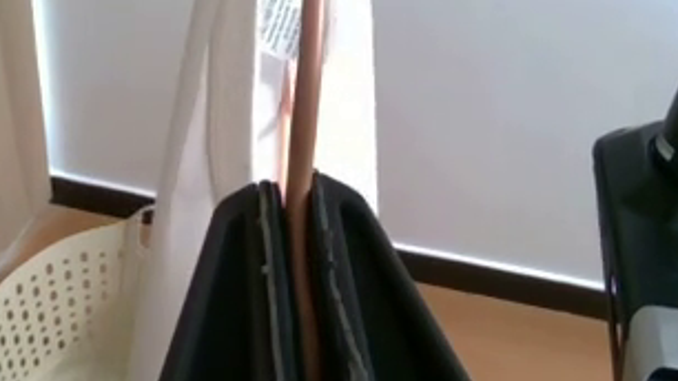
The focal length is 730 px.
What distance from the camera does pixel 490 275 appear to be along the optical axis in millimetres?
1600

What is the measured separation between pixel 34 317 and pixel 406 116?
0.791 metres

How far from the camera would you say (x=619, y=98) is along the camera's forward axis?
4.307 feet

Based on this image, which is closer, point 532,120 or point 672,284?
point 672,284

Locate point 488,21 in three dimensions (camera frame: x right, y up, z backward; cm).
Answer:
(24.3, 28.2, -126.9)

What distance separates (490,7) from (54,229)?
44.18 inches

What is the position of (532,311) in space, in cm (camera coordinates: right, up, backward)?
(42.2, -27.2, -165.4)

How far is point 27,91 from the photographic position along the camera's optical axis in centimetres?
151.3

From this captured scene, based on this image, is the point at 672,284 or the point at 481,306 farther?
the point at 481,306

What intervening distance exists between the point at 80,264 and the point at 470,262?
0.821 meters

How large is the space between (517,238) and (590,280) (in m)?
0.186

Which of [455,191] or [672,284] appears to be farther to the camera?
[455,191]

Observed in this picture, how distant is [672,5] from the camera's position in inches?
47.65

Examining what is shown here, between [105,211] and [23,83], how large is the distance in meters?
0.415

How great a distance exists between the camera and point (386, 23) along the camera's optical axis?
4.300 ft

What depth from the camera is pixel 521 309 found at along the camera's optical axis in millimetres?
1655

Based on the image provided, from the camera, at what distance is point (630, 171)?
1.891ft

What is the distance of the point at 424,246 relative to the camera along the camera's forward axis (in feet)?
5.238

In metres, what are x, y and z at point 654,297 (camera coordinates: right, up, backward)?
(0.197, -0.069, -0.481)

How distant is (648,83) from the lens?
1.290 meters

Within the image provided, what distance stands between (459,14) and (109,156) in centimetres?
87.2
